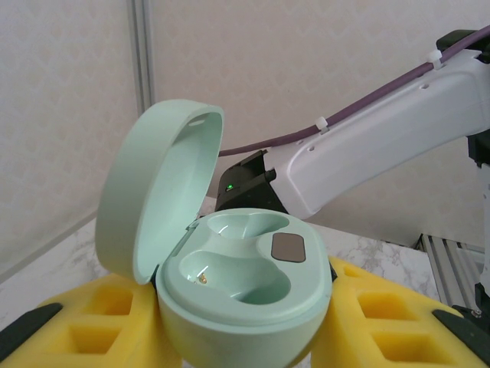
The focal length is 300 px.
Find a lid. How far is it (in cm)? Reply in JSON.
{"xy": [174, 170], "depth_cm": 10.1}
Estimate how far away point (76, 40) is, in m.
0.559
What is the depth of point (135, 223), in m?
0.063
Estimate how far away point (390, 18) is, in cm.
54.7
